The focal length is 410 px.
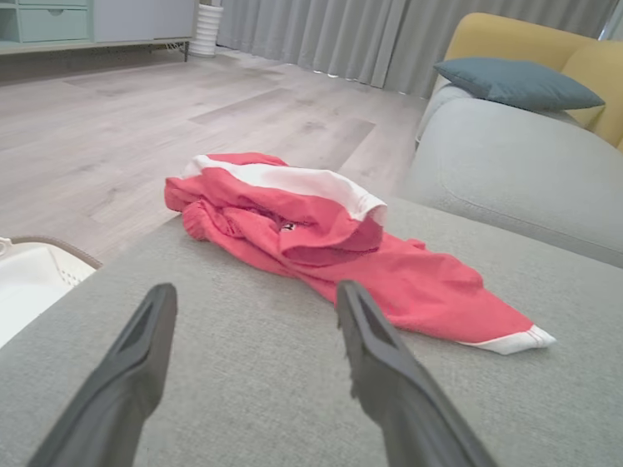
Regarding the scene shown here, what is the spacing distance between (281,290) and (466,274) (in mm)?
153

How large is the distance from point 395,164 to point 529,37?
140.4 cm

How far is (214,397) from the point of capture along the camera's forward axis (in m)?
0.220

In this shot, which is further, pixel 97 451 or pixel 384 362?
pixel 384 362

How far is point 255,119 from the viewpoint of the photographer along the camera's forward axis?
80.18 inches

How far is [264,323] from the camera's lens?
0.273m

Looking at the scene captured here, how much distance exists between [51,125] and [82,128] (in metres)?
0.112

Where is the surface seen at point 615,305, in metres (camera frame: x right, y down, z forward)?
(0.270, 0.065, 0.391)

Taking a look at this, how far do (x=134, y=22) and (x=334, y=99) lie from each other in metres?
1.341

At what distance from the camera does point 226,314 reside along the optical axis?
0.273m

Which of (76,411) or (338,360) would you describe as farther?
(338,360)

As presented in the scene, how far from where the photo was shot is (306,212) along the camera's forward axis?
34.1 centimetres

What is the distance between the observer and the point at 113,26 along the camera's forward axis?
212.4cm

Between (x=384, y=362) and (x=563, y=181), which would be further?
(x=563, y=181)

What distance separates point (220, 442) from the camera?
20.1 centimetres

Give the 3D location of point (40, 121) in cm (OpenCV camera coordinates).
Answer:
(-101.0, -42.4, 141.7)

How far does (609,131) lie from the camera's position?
5.294 ft

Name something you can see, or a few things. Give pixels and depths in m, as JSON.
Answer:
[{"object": "garment", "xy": [337, 254], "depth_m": 0.319}, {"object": "blue cushion", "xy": [516, 83], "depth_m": 1.644}]
